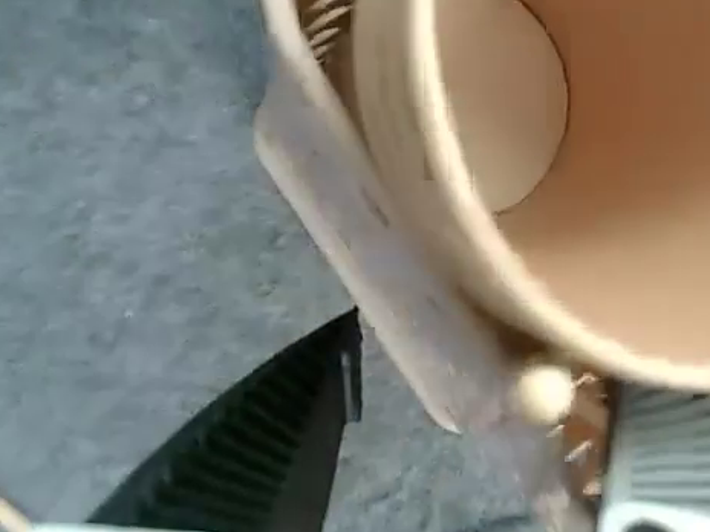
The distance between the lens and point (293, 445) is 0.100 m.
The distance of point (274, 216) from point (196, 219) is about 0.025 m.
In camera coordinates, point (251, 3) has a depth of 0.230 m.
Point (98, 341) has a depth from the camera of 0.230 m.
